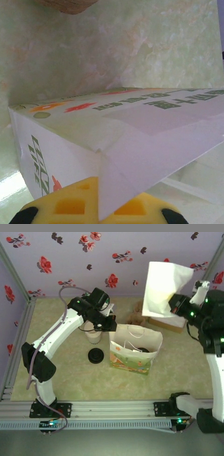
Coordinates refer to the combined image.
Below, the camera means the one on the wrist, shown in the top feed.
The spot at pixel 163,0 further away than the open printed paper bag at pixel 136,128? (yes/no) Yes.
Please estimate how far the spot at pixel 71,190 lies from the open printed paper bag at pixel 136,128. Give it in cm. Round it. Approximately 6cm.
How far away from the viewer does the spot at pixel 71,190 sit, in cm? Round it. Approximately 7cm.
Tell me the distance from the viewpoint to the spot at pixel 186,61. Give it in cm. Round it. Approximately 49cm.
